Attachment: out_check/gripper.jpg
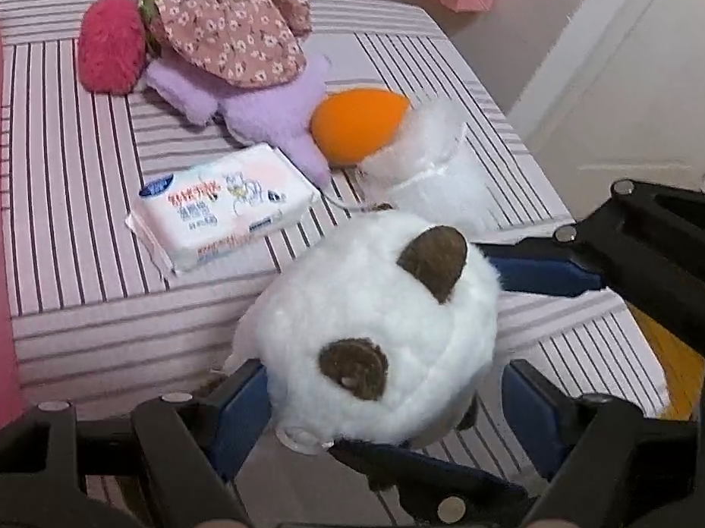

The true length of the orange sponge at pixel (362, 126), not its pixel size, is 53 millimeters.
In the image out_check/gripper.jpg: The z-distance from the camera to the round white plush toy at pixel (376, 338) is 143 millimeters.
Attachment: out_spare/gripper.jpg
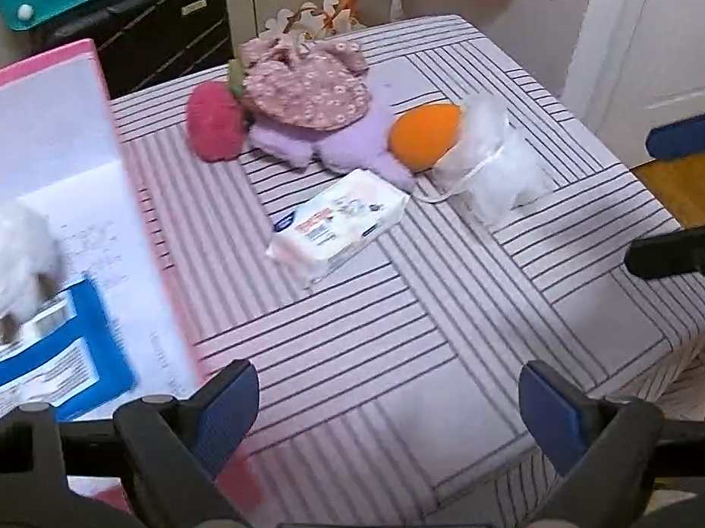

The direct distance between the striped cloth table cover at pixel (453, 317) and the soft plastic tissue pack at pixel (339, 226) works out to 88 millimeters.
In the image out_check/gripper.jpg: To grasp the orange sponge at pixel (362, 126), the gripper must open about 38 millimeters.
